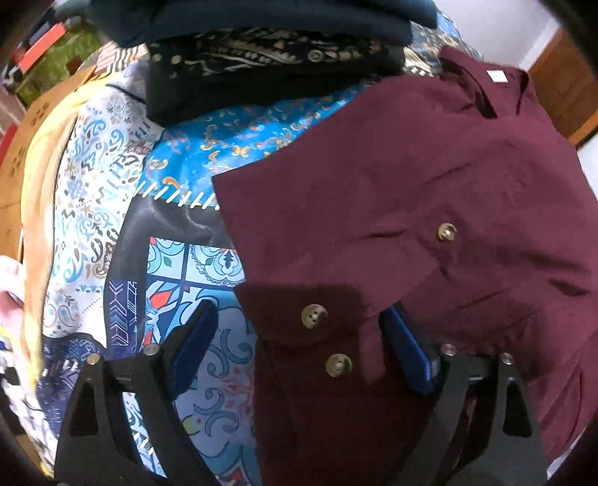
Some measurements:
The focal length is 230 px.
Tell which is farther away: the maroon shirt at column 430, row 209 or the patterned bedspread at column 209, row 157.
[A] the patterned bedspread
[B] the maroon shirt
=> [A]
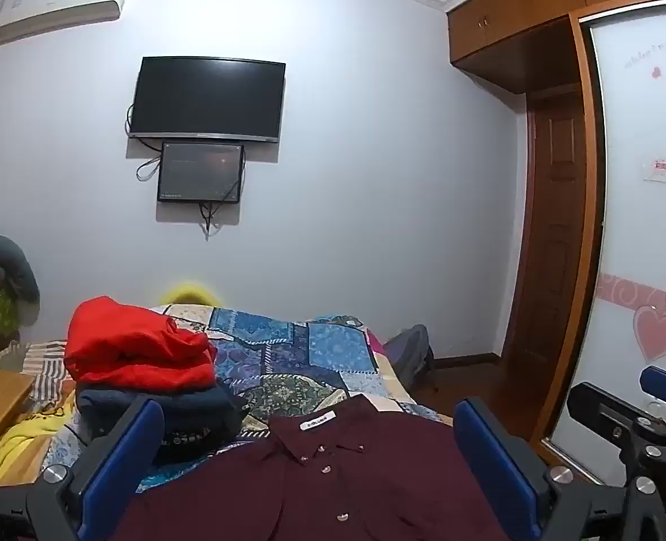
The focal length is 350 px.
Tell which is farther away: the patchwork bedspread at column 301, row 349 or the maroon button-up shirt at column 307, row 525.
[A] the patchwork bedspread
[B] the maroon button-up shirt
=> [A]
